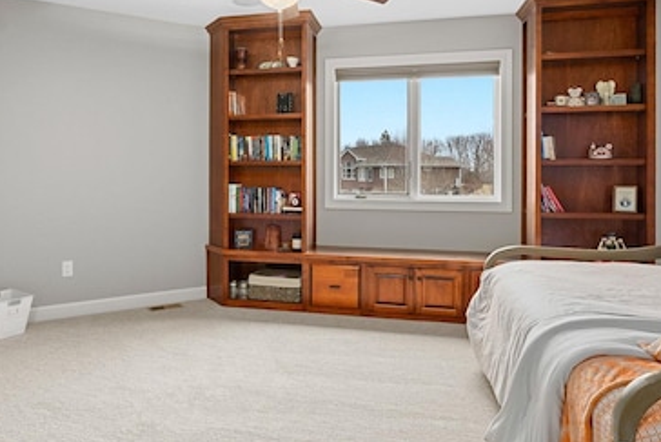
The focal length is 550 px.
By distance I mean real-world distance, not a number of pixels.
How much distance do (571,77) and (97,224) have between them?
13.1 feet

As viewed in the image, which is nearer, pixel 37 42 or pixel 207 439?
pixel 207 439

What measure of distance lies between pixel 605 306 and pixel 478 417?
0.84 metres

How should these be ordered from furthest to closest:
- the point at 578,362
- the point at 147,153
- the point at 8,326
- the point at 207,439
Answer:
the point at 147,153 > the point at 8,326 > the point at 207,439 > the point at 578,362

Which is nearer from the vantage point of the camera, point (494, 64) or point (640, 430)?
point (640, 430)

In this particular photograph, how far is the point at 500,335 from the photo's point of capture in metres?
2.65

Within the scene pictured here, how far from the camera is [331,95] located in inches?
196

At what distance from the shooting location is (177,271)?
4.93 metres

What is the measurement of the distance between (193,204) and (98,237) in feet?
2.89

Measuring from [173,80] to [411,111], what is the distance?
2119 mm

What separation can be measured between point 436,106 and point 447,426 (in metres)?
3.04

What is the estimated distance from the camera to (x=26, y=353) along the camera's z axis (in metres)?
3.43

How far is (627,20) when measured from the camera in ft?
14.5

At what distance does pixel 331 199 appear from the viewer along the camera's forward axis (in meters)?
5.04

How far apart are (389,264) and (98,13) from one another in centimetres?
312

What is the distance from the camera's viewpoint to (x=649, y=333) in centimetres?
189

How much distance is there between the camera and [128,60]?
4539 millimetres

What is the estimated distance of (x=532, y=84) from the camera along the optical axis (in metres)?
4.39

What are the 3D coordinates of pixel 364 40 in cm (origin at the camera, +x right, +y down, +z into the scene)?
(28, -159, 491)

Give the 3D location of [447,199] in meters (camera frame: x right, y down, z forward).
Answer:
(0.98, -0.19, 4.87)

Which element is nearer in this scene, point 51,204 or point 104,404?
point 104,404

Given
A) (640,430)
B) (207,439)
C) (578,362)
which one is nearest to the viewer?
(640,430)

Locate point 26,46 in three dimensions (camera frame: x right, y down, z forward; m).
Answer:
(-2.36, -1.35, 4.07)
